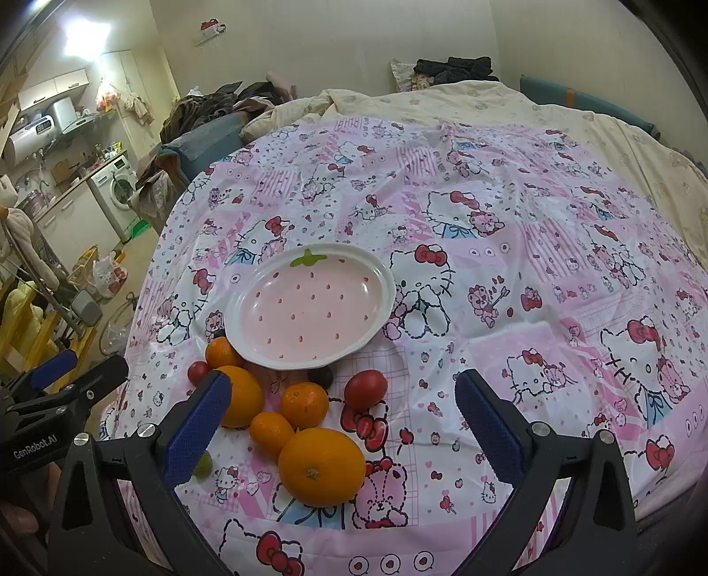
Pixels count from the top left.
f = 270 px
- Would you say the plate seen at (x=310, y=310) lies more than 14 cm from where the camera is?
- yes
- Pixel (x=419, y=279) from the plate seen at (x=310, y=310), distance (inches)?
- roughly 5.3 in
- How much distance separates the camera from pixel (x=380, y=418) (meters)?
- roughly 0.215 m
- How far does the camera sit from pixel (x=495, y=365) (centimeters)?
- roughly 21.8 cm
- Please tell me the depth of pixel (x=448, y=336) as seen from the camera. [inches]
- roughly 10.1 in
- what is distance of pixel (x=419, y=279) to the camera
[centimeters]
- roughly 30.9 cm
